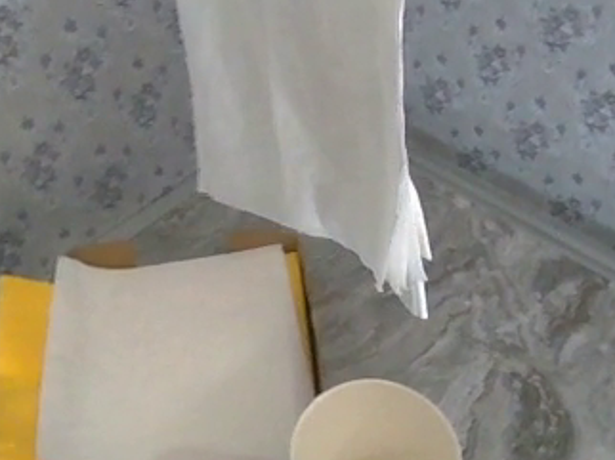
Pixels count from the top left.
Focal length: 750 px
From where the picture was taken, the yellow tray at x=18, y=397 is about 51.7 centimetres away.
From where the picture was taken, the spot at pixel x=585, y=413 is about 59.1 centimetres away.
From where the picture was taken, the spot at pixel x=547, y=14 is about 67.8 centimetres away.
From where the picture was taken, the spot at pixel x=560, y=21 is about 67.4 centimetres away.
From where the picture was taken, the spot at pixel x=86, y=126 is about 65.7 centimetres away.
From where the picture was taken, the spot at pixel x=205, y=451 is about 51.5 centimetres away.
